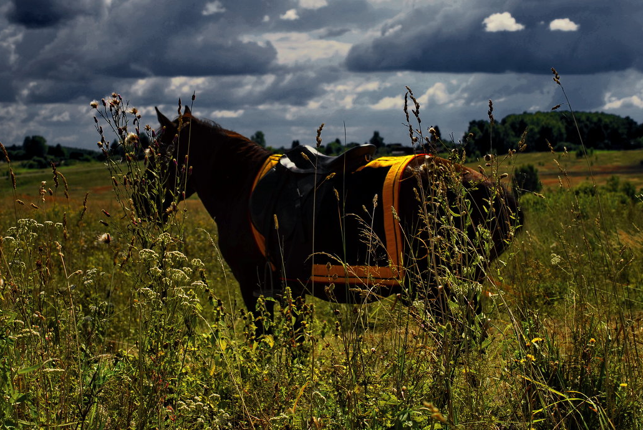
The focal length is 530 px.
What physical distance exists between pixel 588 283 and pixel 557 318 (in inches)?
42.5

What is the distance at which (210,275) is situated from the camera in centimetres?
770

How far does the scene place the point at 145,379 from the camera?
2.32 metres

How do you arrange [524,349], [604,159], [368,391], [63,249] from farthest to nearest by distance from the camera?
[604,159], [63,249], [524,349], [368,391]

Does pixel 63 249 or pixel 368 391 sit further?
pixel 63 249

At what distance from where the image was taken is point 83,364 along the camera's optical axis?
2.43 metres

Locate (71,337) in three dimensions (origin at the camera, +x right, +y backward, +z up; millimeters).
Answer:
(-1233, -2611, -604)

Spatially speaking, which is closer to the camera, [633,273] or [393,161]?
[393,161]

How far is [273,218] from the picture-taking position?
4.43 meters

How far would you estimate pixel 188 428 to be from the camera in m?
2.47

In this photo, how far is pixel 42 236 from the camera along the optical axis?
4.75 metres

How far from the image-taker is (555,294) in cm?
532

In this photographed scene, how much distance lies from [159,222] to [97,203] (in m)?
17.2

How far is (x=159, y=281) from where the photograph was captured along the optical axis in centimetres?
222

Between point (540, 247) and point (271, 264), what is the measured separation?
4467 millimetres

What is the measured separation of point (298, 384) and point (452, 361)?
2.84 ft

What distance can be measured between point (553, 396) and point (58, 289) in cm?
260

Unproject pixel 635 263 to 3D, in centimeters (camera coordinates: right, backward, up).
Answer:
(376, -645, -59)

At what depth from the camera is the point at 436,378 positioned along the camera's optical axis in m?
2.19

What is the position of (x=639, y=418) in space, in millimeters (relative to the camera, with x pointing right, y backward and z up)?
(1591, -2673, -1019)

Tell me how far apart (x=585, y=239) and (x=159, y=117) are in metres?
4.03

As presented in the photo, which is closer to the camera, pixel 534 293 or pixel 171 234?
pixel 171 234

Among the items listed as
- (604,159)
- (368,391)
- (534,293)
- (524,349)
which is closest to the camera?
(368,391)
